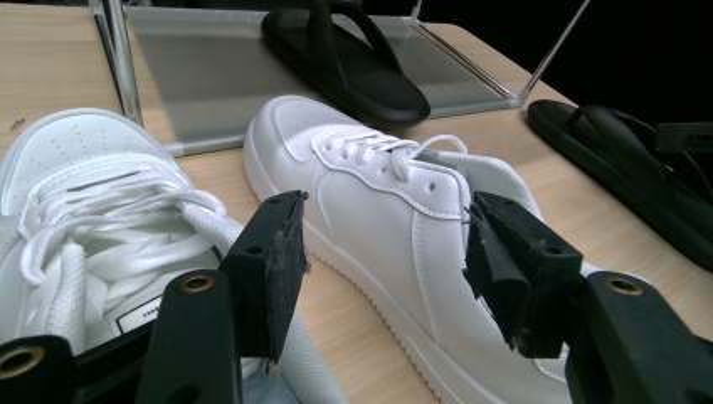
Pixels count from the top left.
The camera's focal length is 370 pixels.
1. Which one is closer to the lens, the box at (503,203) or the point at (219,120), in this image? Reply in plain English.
I'd need a view that shows the box, and this one doesn't.
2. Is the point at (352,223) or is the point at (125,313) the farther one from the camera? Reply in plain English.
Of the point at (352,223) and the point at (125,313), the one farther from the camera is the point at (352,223).
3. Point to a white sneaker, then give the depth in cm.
(396,244), 18.4 cm
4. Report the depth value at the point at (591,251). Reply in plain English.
The camera depth at the point at (591,251) is 33.4 cm.
